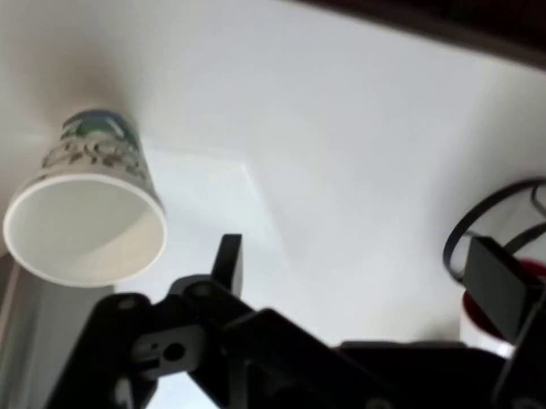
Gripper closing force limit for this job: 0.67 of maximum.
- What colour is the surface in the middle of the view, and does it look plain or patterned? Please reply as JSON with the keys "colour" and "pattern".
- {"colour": "white", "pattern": "plain"}
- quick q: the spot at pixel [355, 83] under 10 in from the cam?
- No
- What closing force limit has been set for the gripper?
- 0.67 of maximum
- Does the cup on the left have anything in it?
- No, the cup on the left looks empty.
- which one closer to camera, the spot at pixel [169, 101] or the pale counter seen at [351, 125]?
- The spot at pixel [169, 101]
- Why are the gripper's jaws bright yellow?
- They aren't yellow; the gripper's jaws are black.
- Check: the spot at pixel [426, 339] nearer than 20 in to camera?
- No
